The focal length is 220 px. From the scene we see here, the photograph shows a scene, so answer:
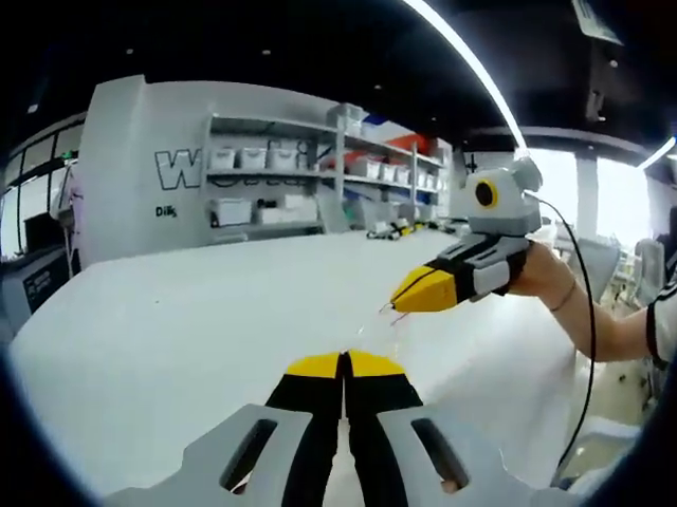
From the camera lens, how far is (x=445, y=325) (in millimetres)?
338

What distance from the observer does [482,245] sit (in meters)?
0.19

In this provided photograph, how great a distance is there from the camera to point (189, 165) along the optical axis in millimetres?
2178

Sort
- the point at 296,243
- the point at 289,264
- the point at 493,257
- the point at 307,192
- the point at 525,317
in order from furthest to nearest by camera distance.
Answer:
the point at 307,192, the point at 296,243, the point at 289,264, the point at 525,317, the point at 493,257

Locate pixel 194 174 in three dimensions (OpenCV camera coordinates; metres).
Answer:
(-1.869, -1.004, 2.241)

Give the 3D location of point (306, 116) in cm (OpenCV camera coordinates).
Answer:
(-57.0, -214.8, 299.1)

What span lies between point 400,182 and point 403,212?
0.52 m

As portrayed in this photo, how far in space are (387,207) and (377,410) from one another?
3.50 metres

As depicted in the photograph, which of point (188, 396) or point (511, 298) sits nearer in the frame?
point (188, 396)

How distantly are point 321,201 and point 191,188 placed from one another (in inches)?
71.14

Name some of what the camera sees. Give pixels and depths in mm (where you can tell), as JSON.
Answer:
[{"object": "white tabletop", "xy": [159, 338], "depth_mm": 245}, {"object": "clear resealable bag", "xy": [378, 329]}]

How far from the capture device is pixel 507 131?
355.1 cm

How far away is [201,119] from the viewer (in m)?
2.10

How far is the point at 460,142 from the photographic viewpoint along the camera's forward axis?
4.52m

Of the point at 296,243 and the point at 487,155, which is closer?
the point at 296,243

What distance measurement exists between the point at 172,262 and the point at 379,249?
2.733 ft

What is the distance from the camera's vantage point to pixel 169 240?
218.4 cm

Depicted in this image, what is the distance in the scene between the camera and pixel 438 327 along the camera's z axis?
1.092 ft
